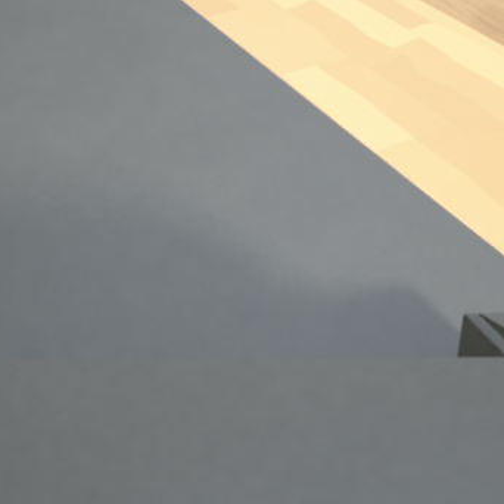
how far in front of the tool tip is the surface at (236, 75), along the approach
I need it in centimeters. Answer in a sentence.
The surface at (236, 75) lies ahead of the gripper tips, along the gripper axis, by 8 cm.
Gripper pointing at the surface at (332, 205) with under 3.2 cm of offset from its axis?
Nope.
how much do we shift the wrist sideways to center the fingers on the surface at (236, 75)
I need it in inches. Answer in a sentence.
The left/right displacement of the surface at (236, 75) relative to the tool tip is 1 in right.
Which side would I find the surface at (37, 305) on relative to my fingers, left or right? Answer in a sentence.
The surface at (37, 305) lies to the gripper's left.
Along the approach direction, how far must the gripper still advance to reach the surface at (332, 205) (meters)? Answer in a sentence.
Moving straight along its axis, the tool tip reaches the level of the surface at (332, 205) after 0.04 m.
